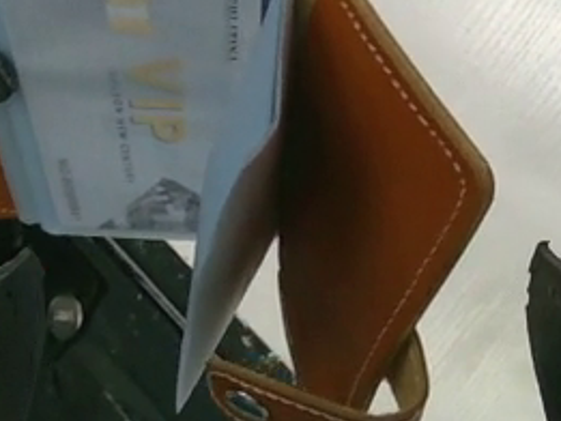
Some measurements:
From where the picture was taken, the spot at (497, 415) is about 398 millimetres away.
Of the spot at (463, 280) and the spot at (237, 183), the one in front from the camera's view is the spot at (237, 183).
From the spot at (157, 222) to the spot at (454, 220) it is 107 millimetres.
Between the spot at (323, 78) and the spot at (510, 183), the greater distance from the camera belongs to the spot at (510, 183).
The distance separating the spot at (510, 183) and the spot at (463, 280) is roughly 53 millimetres.
